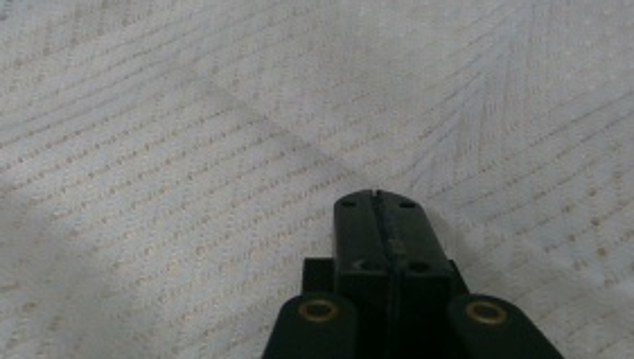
Depth to pixel x=594, y=326, please. Give it in m. Reply in plain English. Close to 0.090 metres.
Which is at a greater distance from the camera, pixel x=529, y=93 or pixel x=547, y=235? Reply in plain English. Pixel x=529, y=93 sits farther back.
What is the distance between pixel x=547, y=235 and pixel x=48, y=73, measured point to point, in m? Reply in plain English. The distance is about 0.135 metres.
